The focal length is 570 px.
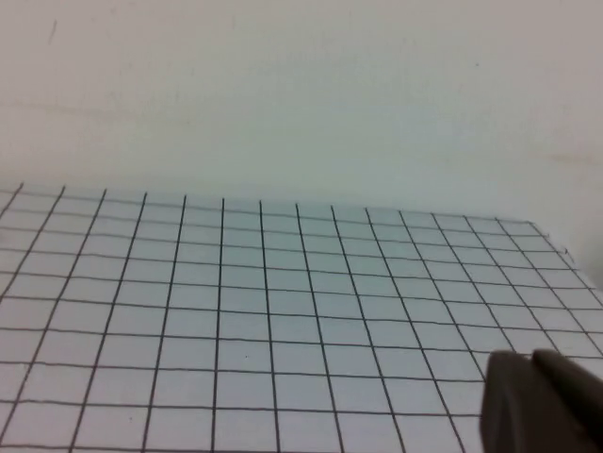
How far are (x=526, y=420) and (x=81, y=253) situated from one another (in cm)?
57.9

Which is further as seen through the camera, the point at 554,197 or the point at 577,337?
the point at 554,197

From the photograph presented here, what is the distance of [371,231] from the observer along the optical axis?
0.75 m

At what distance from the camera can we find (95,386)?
0.46 meters

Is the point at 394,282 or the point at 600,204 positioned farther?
the point at 600,204

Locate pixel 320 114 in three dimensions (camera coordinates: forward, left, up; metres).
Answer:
(0.726, -0.027, 0.158)

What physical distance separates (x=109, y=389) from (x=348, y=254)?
329 mm

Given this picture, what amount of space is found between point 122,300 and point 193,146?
10.05 inches

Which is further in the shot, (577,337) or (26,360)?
(577,337)

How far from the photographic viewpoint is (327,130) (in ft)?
2.42

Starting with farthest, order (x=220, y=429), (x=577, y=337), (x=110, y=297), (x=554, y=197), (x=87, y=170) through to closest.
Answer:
(x=554, y=197) → (x=87, y=170) → (x=577, y=337) → (x=110, y=297) → (x=220, y=429)

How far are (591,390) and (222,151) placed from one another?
0.67 metres

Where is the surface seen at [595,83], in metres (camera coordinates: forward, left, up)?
(0.745, -0.383, 0.201)

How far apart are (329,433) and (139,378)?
0.16 metres

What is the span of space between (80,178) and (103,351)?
0.32 meters

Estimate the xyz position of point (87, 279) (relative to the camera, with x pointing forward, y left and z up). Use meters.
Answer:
(0.567, 0.210, -0.040)

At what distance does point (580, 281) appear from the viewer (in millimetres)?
729

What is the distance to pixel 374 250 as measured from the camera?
70.8 centimetres

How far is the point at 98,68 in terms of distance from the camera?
2.191 ft

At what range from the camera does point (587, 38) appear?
0.71m

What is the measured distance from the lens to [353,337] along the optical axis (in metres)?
0.56

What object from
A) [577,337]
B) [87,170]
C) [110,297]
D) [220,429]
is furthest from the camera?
[87,170]

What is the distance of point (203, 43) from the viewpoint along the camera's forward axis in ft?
2.19
